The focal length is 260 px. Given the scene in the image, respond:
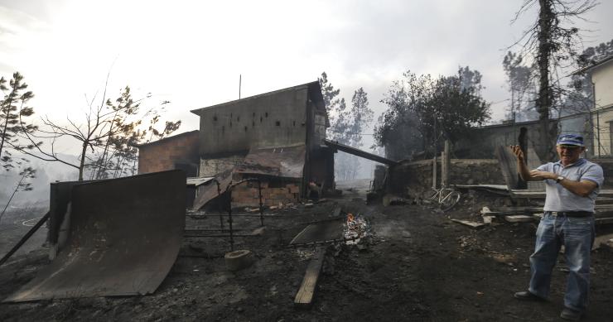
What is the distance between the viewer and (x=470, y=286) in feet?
12.2

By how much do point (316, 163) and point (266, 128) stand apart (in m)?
6.30

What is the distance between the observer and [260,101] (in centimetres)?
1675

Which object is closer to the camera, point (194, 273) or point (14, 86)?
point (194, 273)

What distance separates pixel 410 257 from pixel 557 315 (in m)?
2.28

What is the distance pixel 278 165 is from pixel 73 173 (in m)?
75.3

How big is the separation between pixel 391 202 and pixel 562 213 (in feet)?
30.4

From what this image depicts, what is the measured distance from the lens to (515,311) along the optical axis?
298 cm

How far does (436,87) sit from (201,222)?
2107 centimetres

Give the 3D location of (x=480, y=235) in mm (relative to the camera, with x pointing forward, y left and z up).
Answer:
(6121, -4109, -1765)

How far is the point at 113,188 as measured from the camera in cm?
473

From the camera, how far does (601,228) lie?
514 cm

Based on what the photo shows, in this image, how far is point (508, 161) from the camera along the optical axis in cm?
687

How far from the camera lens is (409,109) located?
26.5 metres

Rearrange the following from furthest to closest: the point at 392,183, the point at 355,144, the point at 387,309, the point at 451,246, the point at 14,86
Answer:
the point at 355,144, the point at 392,183, the point at 14,86, the point at 451,246, the point at 387,309

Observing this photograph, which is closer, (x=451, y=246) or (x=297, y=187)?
(x=451, y=246)

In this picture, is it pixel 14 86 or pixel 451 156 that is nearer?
pixel 14 86

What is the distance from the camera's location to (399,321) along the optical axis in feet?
9.41

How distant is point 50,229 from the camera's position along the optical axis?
4512 millimetres

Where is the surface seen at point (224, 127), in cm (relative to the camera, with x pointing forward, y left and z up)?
(1756, 554, 231)

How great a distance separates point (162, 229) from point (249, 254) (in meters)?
1.61

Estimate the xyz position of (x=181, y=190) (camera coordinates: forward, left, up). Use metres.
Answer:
(4.71, 2.27, -0.54)

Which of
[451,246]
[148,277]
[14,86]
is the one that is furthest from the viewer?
[14,86]
